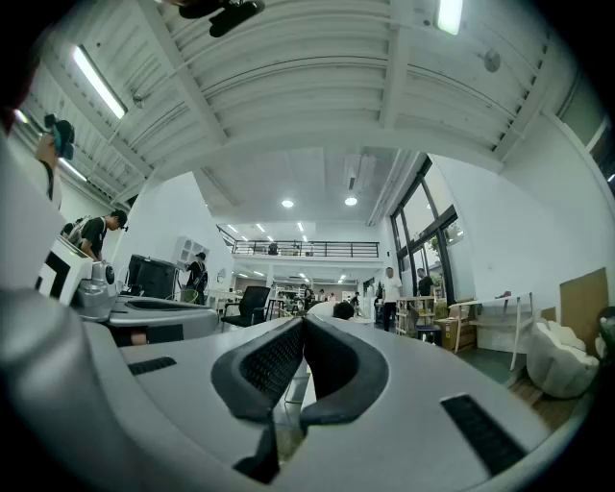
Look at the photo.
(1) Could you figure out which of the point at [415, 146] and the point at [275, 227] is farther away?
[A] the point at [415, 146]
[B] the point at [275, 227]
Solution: B
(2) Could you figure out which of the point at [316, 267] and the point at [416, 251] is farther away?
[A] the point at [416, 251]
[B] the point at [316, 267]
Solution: B
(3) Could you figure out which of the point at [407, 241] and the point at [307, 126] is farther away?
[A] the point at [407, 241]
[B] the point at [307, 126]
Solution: A
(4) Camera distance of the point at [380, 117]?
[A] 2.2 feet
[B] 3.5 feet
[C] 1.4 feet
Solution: B
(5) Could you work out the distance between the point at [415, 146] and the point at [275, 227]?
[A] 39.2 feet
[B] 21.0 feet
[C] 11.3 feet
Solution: B
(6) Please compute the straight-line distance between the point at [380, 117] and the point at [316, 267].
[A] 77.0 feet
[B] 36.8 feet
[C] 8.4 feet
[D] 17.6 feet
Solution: D
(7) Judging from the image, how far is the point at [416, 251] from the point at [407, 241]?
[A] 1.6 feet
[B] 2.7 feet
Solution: A
